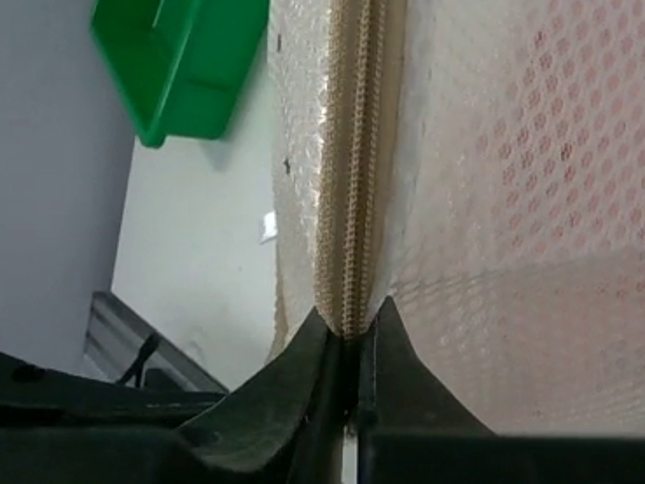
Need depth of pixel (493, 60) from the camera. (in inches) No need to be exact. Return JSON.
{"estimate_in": 5}
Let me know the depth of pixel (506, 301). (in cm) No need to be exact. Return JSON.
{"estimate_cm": 14}
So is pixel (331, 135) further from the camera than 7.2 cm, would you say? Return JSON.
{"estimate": true}
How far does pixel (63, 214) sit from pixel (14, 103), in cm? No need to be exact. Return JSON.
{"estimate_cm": 12}
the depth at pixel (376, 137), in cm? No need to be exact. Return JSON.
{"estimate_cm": 11}
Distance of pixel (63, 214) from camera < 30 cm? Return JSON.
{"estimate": false}
